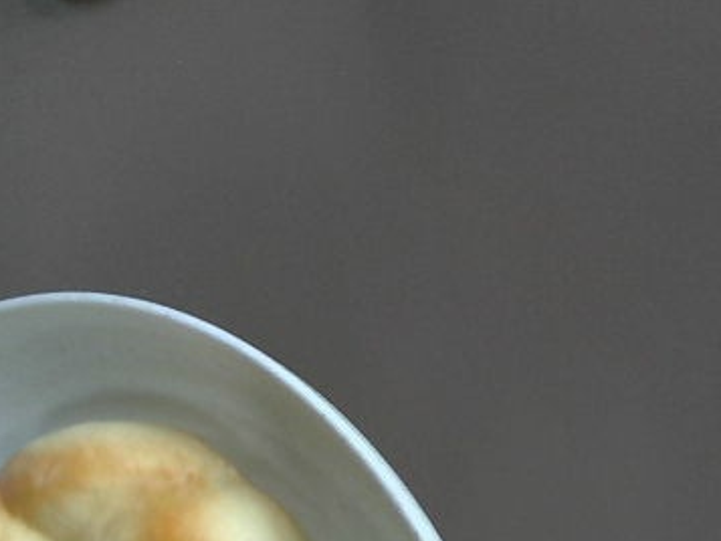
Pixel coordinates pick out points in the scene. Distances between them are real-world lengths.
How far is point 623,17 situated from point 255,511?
0.800ft

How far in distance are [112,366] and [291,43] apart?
246 mm

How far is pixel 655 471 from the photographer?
0.321 meters

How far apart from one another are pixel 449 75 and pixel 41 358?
0.731 feet

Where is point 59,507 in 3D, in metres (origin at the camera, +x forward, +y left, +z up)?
(0.187, 0.059, -0.047)

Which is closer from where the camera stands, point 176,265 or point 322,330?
point 322,330

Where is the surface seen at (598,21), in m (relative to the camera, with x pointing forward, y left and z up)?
(0.347, -0.088, 0.092)

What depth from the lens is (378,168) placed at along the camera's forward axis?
15.20 inches

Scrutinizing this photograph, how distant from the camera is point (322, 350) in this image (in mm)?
391

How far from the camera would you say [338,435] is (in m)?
0.176

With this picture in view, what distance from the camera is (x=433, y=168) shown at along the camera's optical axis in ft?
1.227

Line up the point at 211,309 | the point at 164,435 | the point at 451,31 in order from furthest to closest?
the point at 211,309 → the point at 451,31 → the point at 164,435

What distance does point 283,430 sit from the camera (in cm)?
18.2

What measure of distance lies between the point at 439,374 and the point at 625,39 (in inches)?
5.65

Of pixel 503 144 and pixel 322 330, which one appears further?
pixel 322 330

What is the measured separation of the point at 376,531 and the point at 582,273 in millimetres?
191

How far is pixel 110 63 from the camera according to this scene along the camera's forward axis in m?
0.459

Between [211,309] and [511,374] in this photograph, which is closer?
[511,374]

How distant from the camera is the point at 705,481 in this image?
1.025ft

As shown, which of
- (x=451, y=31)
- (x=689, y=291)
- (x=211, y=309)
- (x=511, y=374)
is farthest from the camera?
(x=211, y=309)

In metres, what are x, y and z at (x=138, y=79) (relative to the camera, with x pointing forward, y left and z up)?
(0.450, 0.101, 0.087)

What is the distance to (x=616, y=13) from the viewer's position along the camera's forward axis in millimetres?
344

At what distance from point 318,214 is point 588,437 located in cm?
14.6
